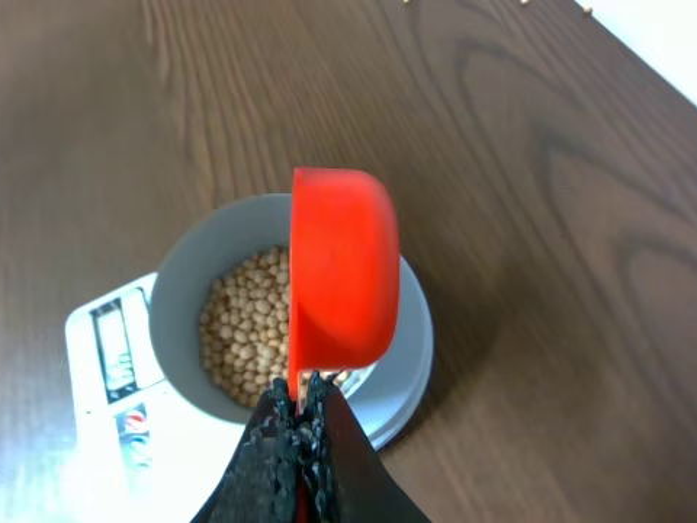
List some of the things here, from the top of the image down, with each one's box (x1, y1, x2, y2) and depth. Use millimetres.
- gray bowl: [150, 193, 373, 424], 265 mm
- white kitchen scale: [65, 259, 433, 522], 266 mm

